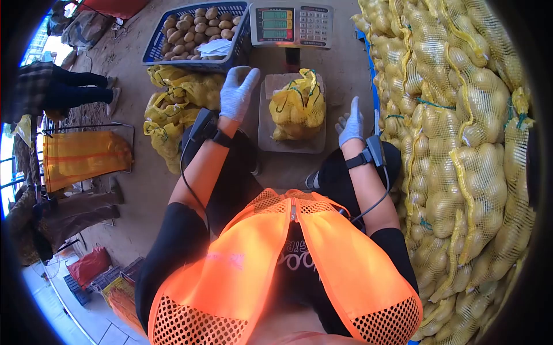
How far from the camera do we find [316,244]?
233mm

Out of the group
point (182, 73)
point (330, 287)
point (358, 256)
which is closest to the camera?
point (330, 287)

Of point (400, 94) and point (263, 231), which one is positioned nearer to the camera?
point (263, 231)

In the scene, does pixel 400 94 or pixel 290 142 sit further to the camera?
pixel 290 142

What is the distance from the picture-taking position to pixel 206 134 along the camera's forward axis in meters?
0.338

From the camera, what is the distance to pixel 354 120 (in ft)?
1.241

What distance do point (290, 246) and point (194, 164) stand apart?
247 millimetres

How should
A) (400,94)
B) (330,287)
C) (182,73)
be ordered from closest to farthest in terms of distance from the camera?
(330,287), (400,94), (182,73)

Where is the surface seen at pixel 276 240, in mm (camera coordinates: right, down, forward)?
(9, 105, 236)

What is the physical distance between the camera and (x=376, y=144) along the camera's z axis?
1.100ft

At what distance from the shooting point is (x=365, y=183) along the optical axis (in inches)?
14.40

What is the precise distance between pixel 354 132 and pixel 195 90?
0.630 metres

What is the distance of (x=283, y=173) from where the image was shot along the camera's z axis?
37.28 inches

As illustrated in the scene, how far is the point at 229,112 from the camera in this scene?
340 mm

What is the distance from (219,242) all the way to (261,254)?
73 mm

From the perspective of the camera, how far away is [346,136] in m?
0.394

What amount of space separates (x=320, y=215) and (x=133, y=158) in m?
1.282

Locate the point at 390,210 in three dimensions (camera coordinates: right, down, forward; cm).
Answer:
(28.5, 10.4, 34.0)

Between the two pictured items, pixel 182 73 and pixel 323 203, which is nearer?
pixel 323 203

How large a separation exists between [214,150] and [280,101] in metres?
0.205

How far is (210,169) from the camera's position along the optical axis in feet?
1.177

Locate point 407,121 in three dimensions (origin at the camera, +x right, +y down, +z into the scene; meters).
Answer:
(0.445, -0.146, 0.436)

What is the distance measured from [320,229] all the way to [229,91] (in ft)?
1.018
